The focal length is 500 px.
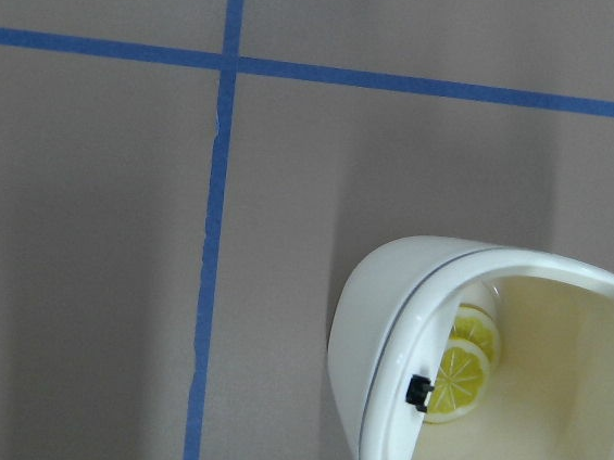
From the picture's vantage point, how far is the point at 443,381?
12.62 inches

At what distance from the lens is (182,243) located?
1.028 ft

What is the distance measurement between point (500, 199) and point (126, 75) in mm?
251

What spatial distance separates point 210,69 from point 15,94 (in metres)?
0.12

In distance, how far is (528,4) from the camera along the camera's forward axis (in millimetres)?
327

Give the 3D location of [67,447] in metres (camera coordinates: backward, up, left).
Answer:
(-0.315, -0.137, 0.150)

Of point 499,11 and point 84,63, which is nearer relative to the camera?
point 84,63

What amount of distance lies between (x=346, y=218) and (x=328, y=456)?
6.19 inches

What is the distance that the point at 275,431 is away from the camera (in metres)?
0.33

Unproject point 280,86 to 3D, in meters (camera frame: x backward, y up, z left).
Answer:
(-0.313, 0.090, 0.016)

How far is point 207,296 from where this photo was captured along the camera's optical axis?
318mm

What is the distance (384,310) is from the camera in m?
0.22

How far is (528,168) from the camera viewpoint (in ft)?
1.10

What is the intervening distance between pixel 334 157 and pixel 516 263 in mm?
154

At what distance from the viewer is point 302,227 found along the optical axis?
0.32m

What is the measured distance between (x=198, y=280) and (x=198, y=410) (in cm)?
8.4

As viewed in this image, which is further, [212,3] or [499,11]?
[499,11]

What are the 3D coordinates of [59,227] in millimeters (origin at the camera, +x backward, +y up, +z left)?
(-304, 2, 152)

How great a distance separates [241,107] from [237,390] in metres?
0.18

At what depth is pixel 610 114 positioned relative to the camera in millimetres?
339
